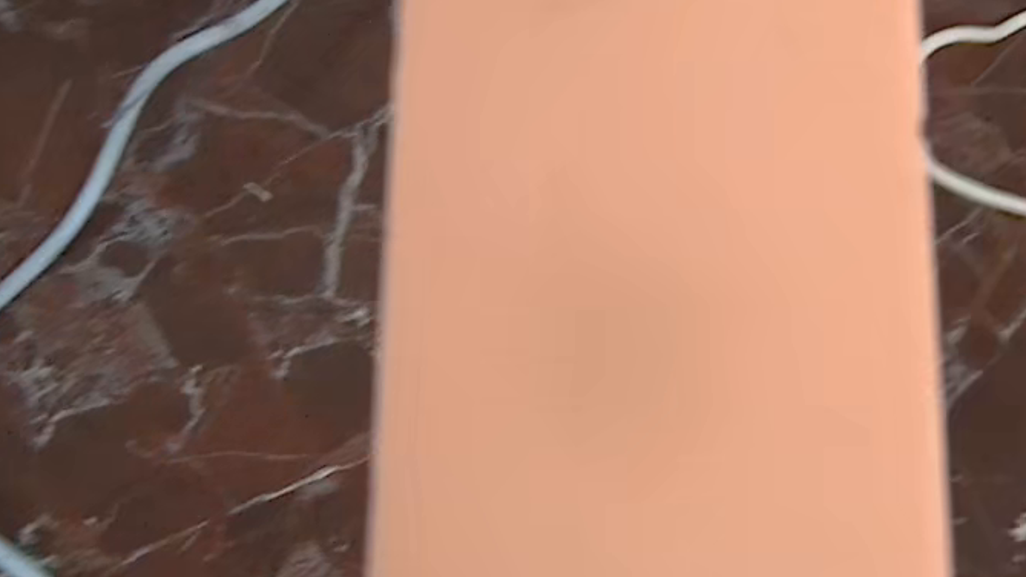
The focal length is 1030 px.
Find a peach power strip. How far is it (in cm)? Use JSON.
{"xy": [732, 39], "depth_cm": 5.9}
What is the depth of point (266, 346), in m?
0.442
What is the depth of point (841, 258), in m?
0.057
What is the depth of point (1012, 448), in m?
0.509
